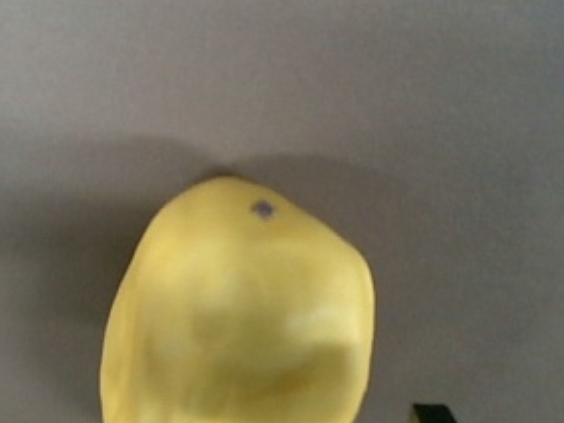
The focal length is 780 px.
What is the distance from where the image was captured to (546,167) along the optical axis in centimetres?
18.3

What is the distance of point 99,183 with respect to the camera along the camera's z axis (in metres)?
0.177

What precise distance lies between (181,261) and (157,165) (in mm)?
33

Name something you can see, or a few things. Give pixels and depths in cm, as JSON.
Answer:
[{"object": "potato", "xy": [239, 355], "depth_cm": 15.1}]

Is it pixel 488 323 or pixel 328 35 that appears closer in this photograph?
pixel 328 35

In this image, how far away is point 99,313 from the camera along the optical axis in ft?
0.645

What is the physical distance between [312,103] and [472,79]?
35 mm

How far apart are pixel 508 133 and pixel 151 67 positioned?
81 millimetres

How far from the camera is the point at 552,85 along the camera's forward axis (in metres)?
0.174

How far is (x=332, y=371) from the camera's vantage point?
0.505 ft

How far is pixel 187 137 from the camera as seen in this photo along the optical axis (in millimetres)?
173

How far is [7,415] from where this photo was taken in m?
0.206

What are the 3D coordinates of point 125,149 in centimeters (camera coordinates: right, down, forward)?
(-3.6, -1.4, 17.4)

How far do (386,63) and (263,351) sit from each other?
6.7cm

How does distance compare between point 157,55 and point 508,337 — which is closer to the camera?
point 157,55

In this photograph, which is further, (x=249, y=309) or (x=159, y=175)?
(x=159, y=175)

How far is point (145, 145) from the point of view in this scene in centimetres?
17.4

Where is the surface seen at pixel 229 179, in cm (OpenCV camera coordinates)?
(-1.2, -0.7, 17.8)
